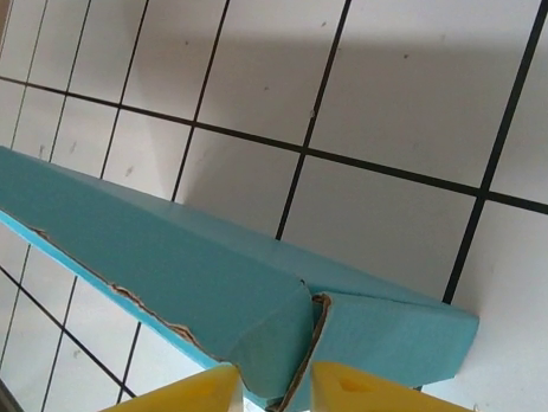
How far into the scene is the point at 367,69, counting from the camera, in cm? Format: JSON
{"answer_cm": 24.7}
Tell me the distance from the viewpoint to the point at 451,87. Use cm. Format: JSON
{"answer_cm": 21.8}
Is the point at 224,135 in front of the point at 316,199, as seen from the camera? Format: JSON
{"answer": false}
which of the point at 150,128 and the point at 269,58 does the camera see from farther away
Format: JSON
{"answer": "point at 150,128"}
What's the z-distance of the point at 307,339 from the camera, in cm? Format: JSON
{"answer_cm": 10.4}
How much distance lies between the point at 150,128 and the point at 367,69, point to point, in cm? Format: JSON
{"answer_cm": 18.3}
